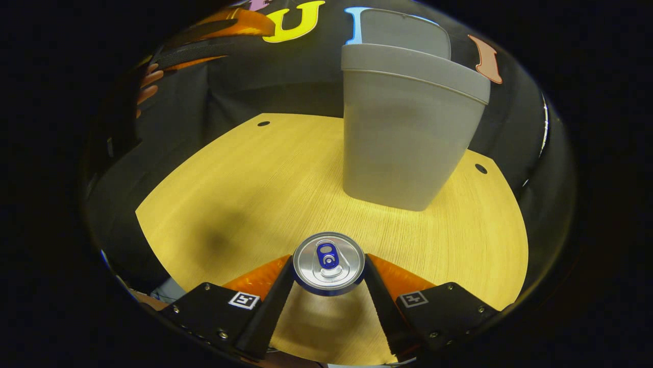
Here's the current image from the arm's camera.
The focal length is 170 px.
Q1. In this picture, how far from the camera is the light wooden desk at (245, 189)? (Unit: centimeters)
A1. Approximately 33.4 cm.

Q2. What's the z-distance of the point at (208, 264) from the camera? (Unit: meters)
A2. The point at (208, 264) sits about 0.204 m away.

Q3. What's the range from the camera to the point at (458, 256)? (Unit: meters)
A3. About 0.210 m from the camera.

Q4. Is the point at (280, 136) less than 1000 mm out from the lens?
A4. yes

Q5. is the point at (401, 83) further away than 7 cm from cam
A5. yes

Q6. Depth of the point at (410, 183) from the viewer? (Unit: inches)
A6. Looks like 9.9 in.

